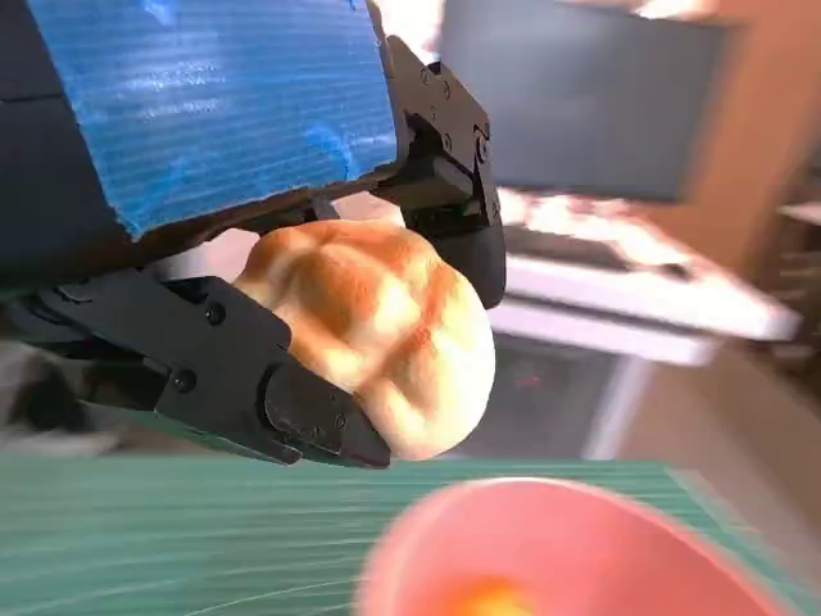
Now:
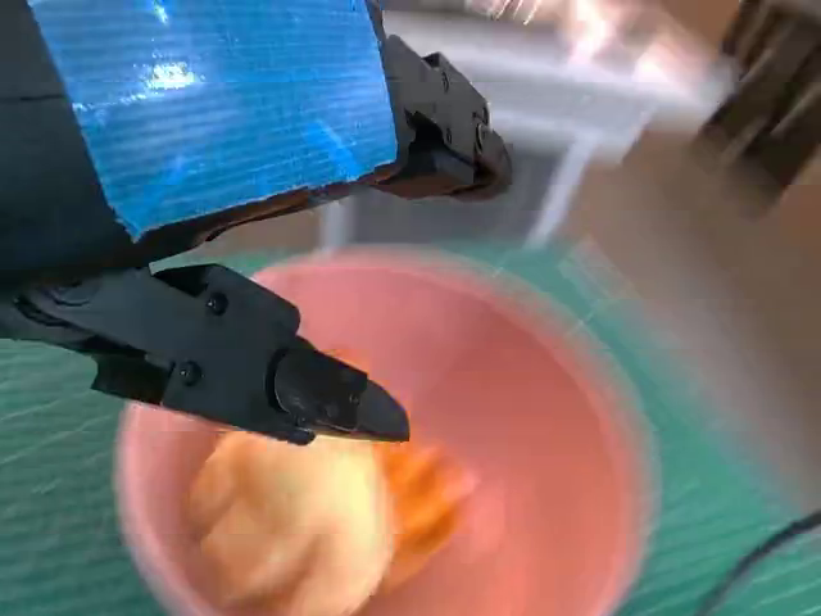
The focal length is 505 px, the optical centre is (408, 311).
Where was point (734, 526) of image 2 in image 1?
out of view
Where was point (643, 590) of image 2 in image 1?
out of view
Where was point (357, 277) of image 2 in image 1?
[487, 496]
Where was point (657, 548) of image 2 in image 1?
out of view
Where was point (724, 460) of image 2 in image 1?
out of view
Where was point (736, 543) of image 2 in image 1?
out of view
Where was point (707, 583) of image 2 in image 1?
out of view
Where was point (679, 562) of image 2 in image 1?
out of view
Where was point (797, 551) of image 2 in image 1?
out of view
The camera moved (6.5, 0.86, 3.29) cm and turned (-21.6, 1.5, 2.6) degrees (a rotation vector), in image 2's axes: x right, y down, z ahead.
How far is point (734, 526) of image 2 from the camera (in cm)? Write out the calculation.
In image 1: out of view, so can't triangulate
Estimated depth ≈ 29.2 cm
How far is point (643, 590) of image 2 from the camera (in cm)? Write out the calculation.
In image 1: out of view, so can't triangulate
Estimated depth ≈ 25.5 cm
